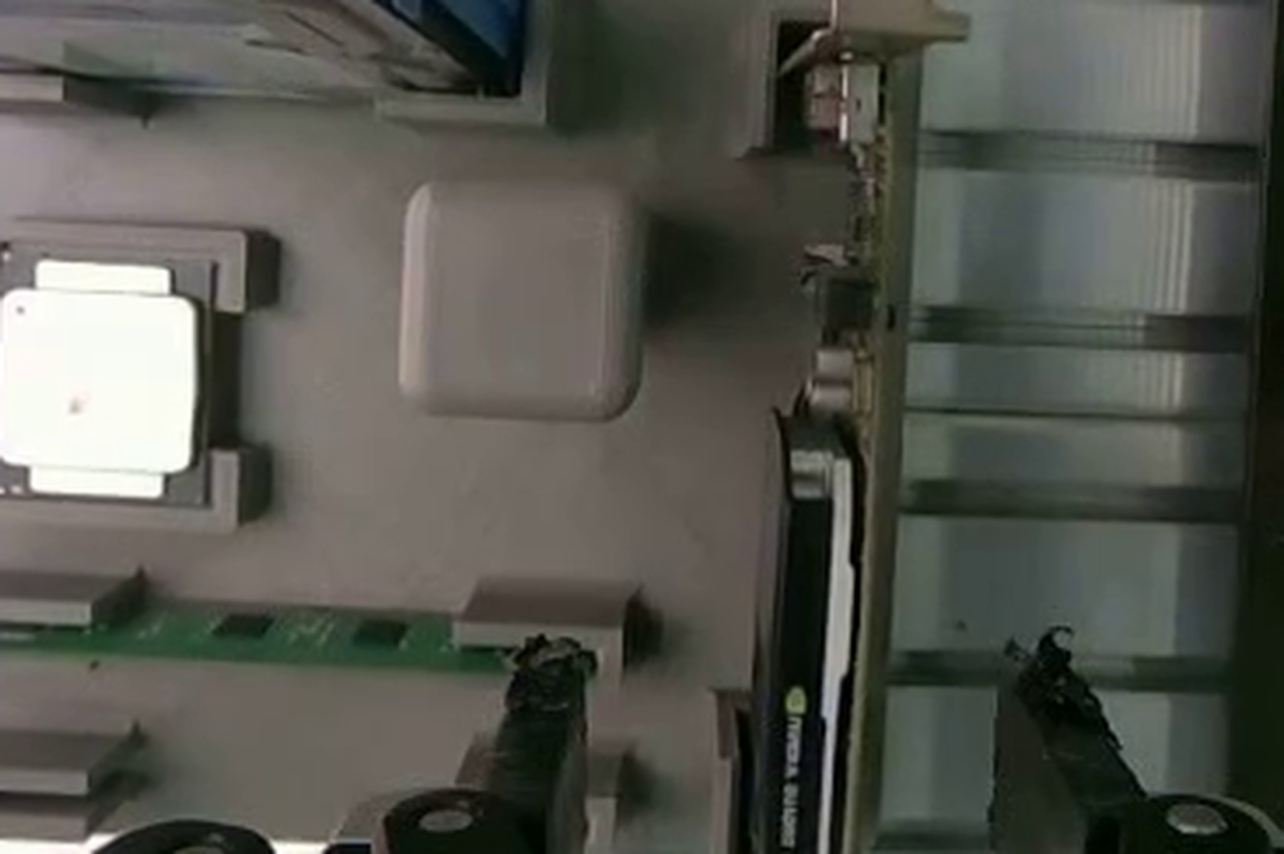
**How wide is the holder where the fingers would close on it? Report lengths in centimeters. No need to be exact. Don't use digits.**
three centimetres

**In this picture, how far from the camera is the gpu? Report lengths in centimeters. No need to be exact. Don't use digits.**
twenty-three centimetres

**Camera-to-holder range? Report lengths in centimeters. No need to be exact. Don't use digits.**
seventeen centimetres

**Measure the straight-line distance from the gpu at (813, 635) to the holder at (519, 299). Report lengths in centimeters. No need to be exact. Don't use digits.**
ten centimetres

